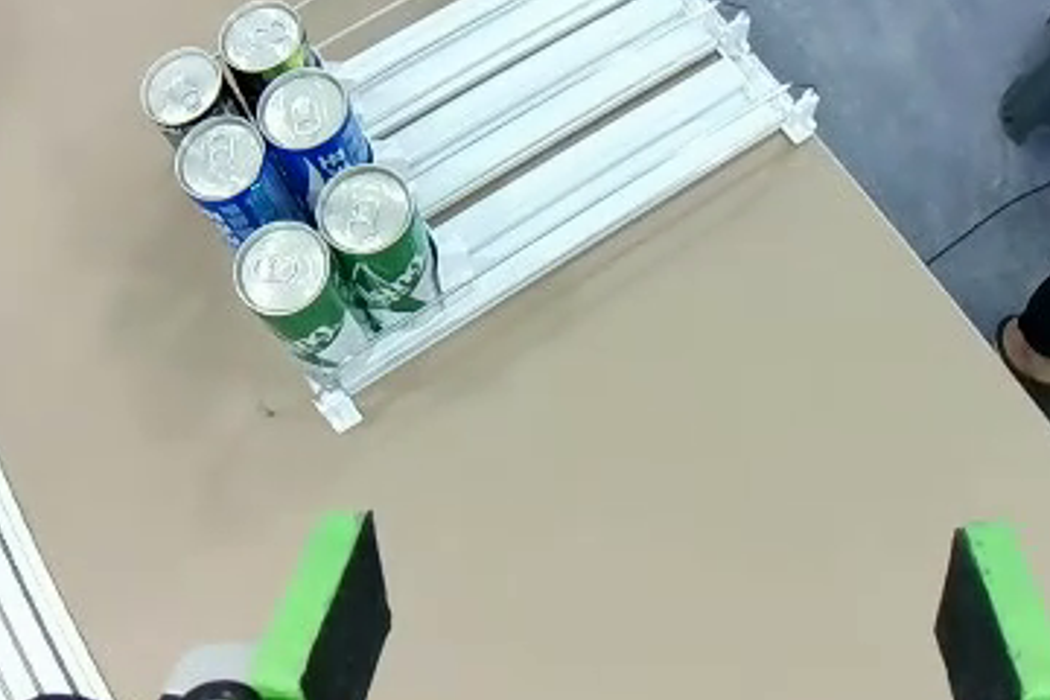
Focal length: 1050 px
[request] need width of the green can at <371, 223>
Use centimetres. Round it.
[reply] 5
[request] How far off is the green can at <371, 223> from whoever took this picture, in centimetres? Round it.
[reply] 53
